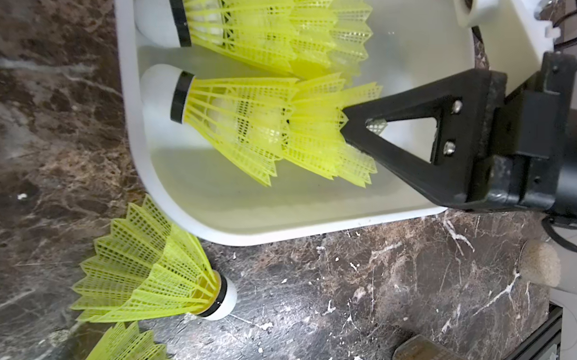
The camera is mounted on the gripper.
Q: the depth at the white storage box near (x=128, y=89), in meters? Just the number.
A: 0.141
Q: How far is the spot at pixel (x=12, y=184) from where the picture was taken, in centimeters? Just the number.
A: 18.0
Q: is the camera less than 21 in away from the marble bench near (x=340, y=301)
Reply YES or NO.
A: YES
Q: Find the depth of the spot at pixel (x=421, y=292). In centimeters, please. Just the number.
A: 32.7
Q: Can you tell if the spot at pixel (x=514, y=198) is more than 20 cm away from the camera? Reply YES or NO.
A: NO
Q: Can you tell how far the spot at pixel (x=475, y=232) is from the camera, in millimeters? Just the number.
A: 376
